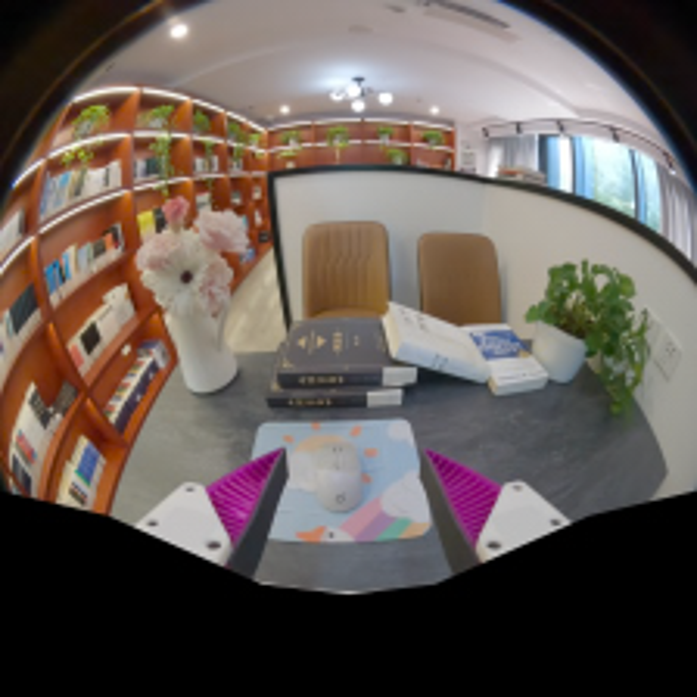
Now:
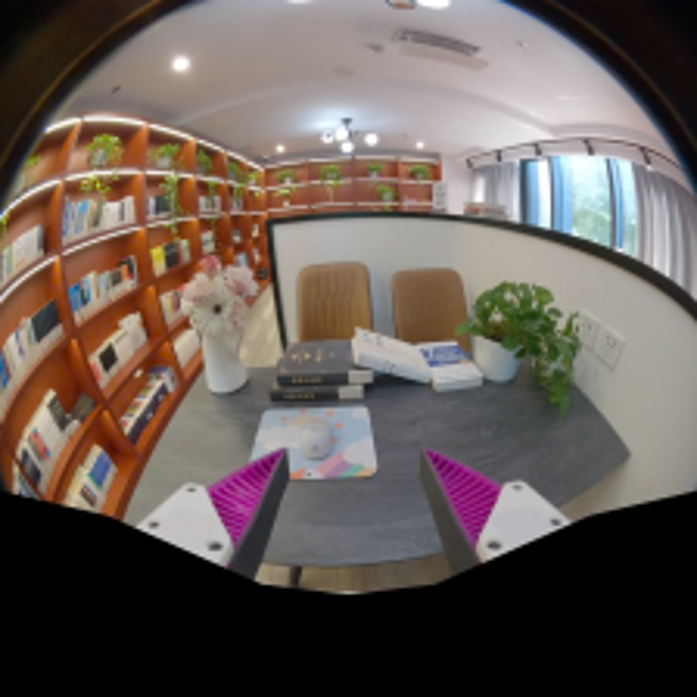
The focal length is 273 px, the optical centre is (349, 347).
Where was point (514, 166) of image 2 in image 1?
[534, 140]
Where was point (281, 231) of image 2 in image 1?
[284, 185]
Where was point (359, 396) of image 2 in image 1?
[396, 403]
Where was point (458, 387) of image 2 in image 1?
[521, 390]
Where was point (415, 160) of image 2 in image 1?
[428, 125]
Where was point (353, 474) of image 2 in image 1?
[397, 534]
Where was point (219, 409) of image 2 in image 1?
[198, 417]
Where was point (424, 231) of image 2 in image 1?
[451, 192]
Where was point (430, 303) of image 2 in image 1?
[461, 273]
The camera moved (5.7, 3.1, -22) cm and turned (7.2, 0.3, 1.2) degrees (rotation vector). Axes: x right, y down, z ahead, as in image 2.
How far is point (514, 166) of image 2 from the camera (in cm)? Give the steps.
Match in image 1: (534, 140)
Lens distortion: too large to triangulate
Depth ~ 261.2 cm
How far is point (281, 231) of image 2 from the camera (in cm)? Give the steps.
Match in image 1: (284, 185)
Lens distortion: too large to triangulate
Depth ~ 147.9 cm
